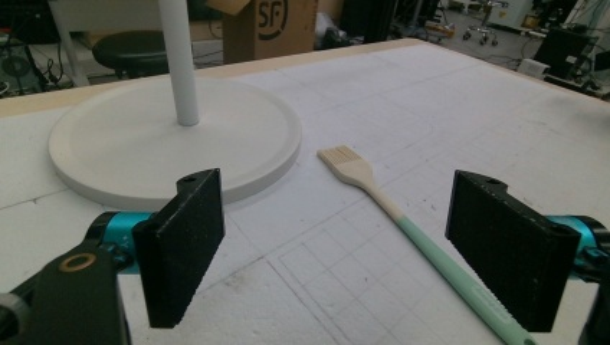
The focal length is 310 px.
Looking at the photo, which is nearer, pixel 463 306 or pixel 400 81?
pixel 463 306

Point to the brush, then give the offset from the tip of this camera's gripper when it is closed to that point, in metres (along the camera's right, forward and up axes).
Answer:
(402, 222), offset (0.060, 0.110, -0.028)

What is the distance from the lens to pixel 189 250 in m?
0.08

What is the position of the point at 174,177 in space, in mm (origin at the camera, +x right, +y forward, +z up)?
(-91, 218, -3)

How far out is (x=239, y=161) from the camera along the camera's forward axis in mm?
244

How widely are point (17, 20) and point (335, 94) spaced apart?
2.58 m

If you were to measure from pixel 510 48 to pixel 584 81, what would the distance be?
1258mm

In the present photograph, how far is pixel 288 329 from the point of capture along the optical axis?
0.509 feet

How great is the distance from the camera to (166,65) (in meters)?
1.04

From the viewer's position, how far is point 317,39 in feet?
8.34

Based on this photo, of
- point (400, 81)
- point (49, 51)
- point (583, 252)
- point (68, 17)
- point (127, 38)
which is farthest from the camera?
point (49, 51)

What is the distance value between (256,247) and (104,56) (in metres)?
1.09

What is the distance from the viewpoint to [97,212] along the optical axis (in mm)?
201

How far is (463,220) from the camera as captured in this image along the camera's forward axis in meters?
0.10

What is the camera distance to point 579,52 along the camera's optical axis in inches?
98.33

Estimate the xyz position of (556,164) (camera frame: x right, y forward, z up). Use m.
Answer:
(0.263, 0.325, 0.009)

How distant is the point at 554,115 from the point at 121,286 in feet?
1.79

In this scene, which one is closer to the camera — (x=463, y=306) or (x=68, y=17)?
(x=463, y=306)
